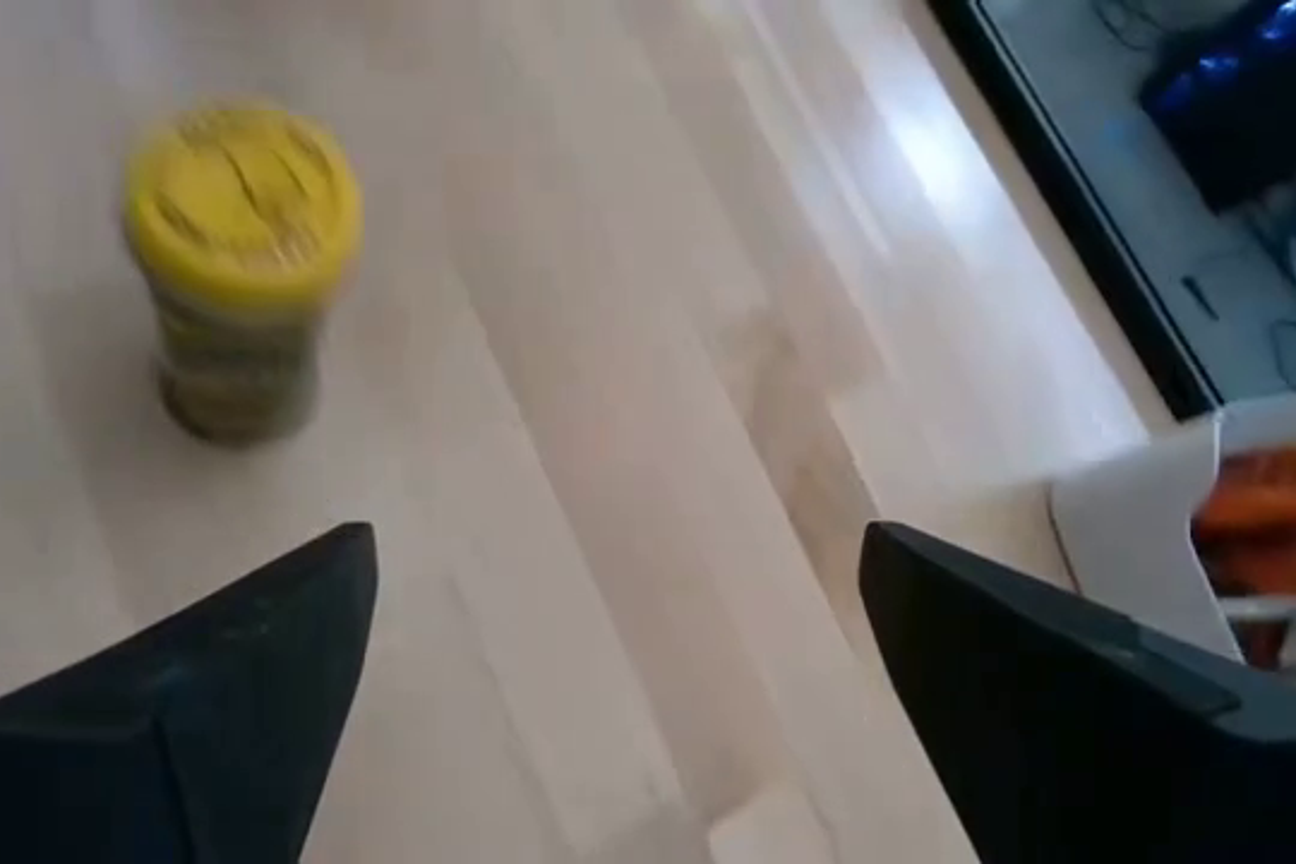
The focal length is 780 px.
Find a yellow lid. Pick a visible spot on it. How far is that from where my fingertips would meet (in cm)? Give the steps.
Where the fingertips would meet: at (624, 566), depth ≈ 10.9 cm
Yellow lid: at (246, 190), depth ≈ 16.5 cm
Ahead = object depth − fingertip depth = 16.5 − 10.9 = 5.6 cm
Right of the fingertips ≈ -7.5 cm
Down from the fingertips ≈ -7.0 cm
Distance = √(ahead² + right² + down²) = √(5.6² + (-7.5)² + (-7.0)²) = 11.7 cm
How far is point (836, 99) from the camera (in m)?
0.424
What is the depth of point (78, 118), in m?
0.269
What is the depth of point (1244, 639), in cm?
33.5
